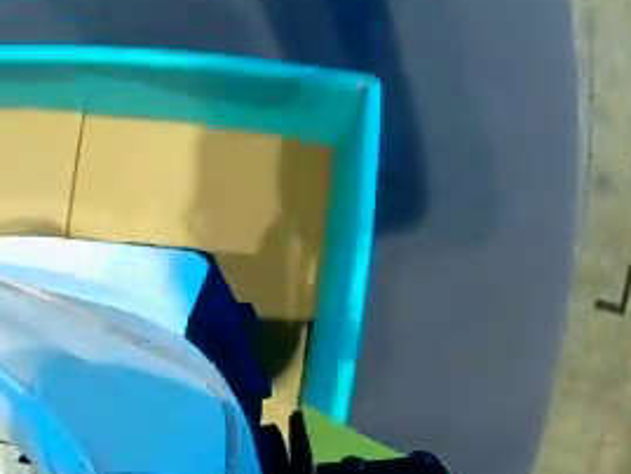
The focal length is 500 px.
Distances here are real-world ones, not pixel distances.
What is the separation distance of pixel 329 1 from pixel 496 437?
0.423 m

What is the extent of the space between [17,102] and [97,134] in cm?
7.7

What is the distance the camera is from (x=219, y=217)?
39.2 cm

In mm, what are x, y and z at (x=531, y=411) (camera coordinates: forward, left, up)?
(420, -208, -165)

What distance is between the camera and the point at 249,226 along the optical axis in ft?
1.294

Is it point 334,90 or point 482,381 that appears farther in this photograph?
point 482,381

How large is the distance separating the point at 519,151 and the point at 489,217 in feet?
0.224

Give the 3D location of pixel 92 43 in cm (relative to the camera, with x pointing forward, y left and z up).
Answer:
(38.3, 19.4, 17.2)

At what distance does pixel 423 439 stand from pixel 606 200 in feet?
3.824

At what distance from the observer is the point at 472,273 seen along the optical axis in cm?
41.5

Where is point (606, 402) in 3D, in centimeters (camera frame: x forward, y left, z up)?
(126.6, -89.7, -50.2)

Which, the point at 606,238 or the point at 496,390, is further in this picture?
the point at 606,238

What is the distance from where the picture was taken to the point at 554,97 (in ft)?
1.396

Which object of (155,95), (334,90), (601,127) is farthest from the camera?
(601,127)

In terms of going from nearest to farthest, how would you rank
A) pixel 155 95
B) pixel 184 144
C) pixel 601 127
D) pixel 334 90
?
1. pixel 334 90
2. pixel 155 95
3. pixel 184 144
4. pixel 601 127

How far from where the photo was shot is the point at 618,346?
1.266 metres

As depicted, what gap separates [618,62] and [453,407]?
4.496 feet

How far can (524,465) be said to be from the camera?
1.371ft

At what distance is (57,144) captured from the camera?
37.8 centimetres

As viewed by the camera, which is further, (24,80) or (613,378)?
(613,378)

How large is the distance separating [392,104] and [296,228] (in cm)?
13.4

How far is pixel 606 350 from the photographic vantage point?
4.141 ft

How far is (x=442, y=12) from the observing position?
1.363 feet
